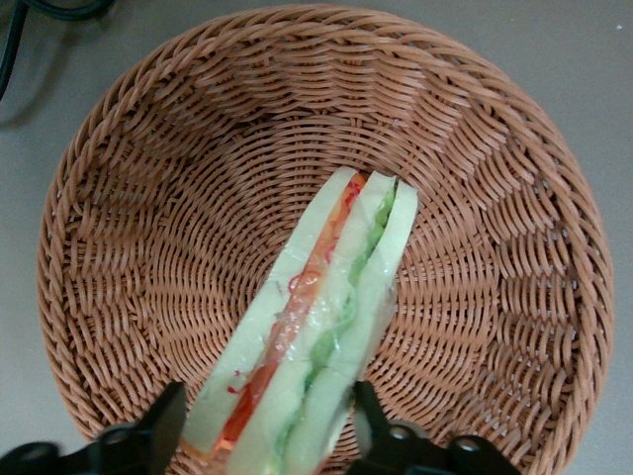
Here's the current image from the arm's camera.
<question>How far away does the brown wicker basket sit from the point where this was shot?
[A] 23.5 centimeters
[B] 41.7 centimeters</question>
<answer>[A] 23.5 centimeters</answer>
